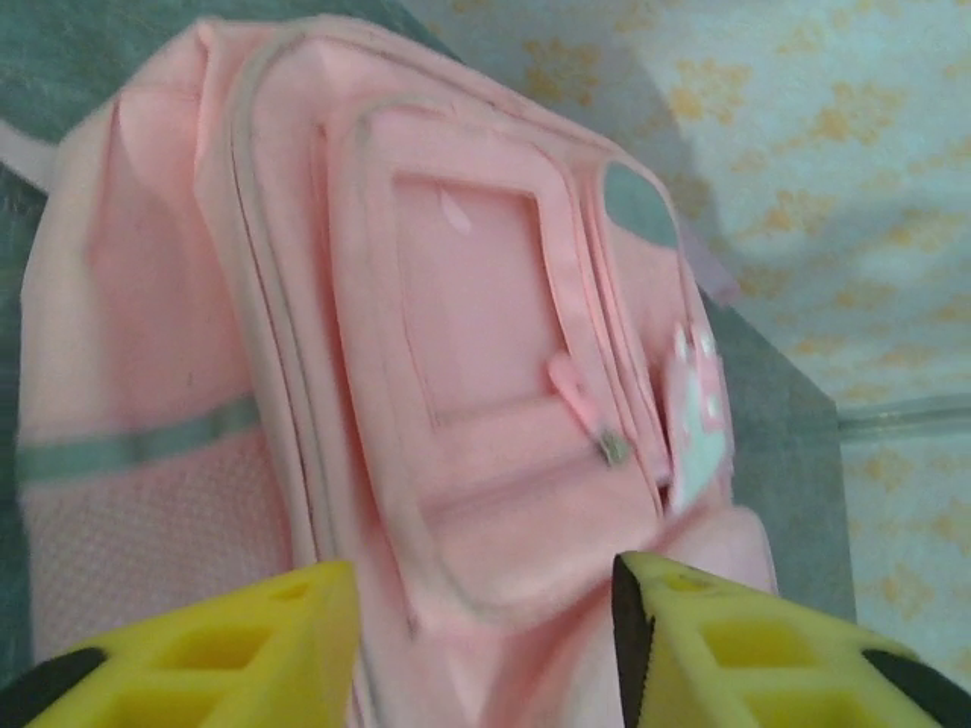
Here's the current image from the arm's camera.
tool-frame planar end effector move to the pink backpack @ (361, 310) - left 3.2 cm / up 1.8 cm
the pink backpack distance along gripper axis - 7.5 cm
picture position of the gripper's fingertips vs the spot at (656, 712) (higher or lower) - higher
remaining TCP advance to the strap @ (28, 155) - 13.8 cm
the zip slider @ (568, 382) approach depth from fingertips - 11.4 cm
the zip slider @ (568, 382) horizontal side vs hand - right
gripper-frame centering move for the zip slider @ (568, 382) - right 2.8 cm / down 2.3 cm
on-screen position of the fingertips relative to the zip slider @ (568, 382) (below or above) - below
